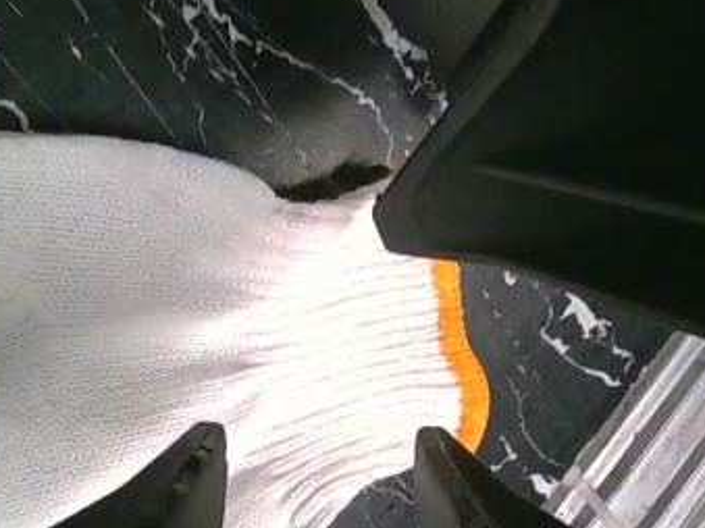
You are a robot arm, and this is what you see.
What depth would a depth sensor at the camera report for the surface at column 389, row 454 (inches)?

8.0

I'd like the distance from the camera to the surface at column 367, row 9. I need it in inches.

8.2

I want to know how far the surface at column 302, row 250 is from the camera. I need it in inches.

7.4

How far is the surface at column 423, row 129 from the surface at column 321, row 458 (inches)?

3.5

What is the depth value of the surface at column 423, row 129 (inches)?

8.7

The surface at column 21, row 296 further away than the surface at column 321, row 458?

nope

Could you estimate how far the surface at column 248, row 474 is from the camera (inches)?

7.3

